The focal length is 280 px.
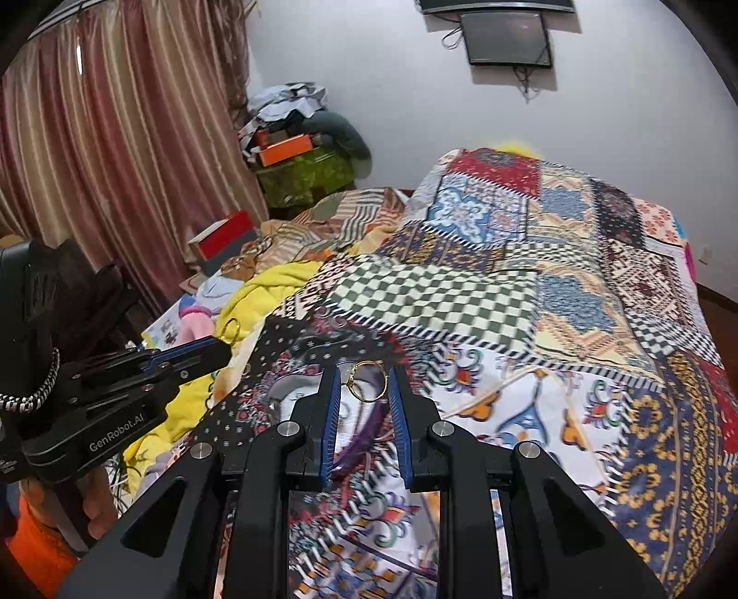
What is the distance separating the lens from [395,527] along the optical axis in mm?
161

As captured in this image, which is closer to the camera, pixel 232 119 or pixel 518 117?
pixel 518 117

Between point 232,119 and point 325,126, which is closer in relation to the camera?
point 325,126

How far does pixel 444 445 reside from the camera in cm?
7.1

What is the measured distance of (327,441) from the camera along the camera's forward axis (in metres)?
0.08

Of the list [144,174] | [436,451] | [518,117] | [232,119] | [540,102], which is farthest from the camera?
[232,119]

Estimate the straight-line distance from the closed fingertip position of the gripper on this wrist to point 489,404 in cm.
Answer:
14.8

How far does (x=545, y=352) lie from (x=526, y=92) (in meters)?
1.33

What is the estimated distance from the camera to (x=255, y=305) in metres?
0.49

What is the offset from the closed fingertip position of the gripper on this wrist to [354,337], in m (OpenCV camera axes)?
(-0.007, 0.000, 0.188)

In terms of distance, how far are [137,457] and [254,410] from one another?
1.376 feet

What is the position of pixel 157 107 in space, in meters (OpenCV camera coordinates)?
(-1.205, -1.184, 1.061)

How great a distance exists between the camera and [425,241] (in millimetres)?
525

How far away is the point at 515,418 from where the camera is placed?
0.20m

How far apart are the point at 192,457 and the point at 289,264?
0.49 metres

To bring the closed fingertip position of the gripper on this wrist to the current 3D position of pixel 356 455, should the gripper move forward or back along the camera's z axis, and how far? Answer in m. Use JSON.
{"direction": "forward", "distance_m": 0.073}

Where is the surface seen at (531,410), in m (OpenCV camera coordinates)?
(0.144, 0.088, 0.196)

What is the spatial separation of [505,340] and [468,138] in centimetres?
136.3

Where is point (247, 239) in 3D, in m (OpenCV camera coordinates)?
(-0.487, -0.283, 1.153)

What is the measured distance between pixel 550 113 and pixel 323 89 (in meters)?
1.21

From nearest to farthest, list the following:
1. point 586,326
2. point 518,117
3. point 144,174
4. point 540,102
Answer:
point 586,326 → point 540,102 → point 518,117 → point 144,174

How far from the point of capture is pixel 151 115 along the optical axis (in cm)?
105.9

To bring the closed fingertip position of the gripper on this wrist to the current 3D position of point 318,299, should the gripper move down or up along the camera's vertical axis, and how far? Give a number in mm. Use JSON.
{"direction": "up", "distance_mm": 44}

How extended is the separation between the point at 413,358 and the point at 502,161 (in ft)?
2.02

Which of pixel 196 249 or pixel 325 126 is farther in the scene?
pixel 325 126

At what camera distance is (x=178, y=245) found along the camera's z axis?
144.8 cm

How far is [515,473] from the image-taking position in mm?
58
